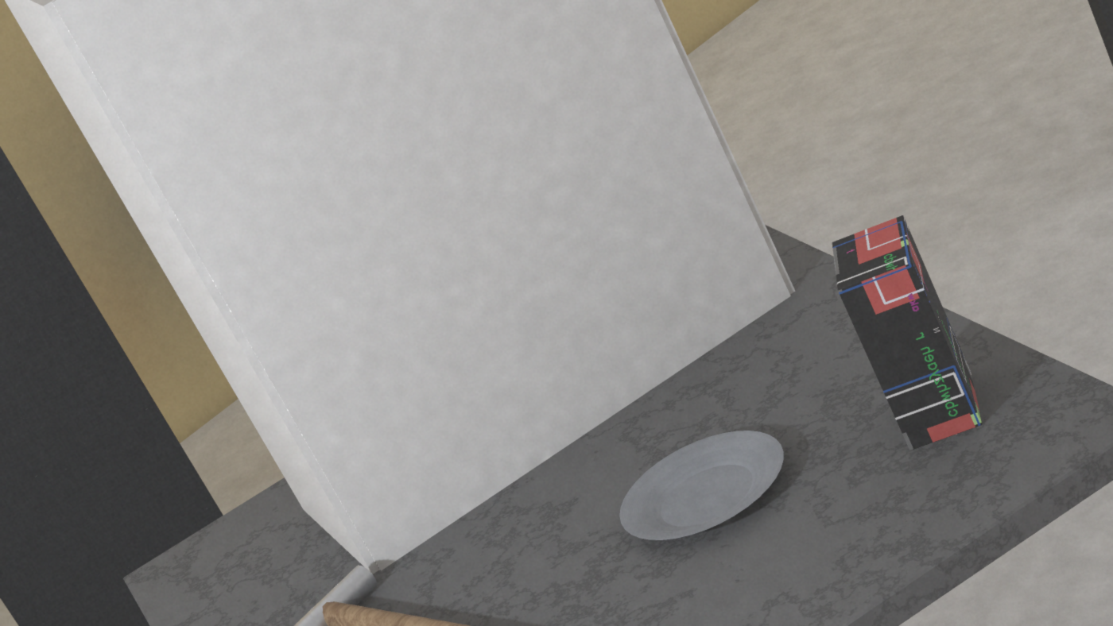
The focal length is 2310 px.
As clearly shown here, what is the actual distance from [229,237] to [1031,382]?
28.21 inches

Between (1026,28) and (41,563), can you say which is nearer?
(41,563)

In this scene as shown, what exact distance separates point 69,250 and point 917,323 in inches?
114.72

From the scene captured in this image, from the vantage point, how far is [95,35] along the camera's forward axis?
1983mm

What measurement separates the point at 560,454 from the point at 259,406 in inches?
11.60

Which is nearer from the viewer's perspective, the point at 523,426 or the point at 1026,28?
the point at 523,426

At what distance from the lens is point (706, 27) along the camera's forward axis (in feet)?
17.769

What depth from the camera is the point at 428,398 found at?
2.185m

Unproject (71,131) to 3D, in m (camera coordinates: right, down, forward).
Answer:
(-0.947, -0.355, 4.522)

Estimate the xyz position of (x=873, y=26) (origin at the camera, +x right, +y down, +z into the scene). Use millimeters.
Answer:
(688, -623, 5024)

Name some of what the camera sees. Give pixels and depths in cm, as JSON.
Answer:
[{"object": "plate", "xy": [701, 485], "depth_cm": 206.6}]

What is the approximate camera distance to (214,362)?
4.747 metres

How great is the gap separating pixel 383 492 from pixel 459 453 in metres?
0.083

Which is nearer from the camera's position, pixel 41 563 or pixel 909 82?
pixel 41 563

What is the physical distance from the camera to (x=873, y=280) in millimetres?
1899

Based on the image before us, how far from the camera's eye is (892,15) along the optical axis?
5031 mm

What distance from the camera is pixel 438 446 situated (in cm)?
220.0

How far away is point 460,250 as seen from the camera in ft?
7.106
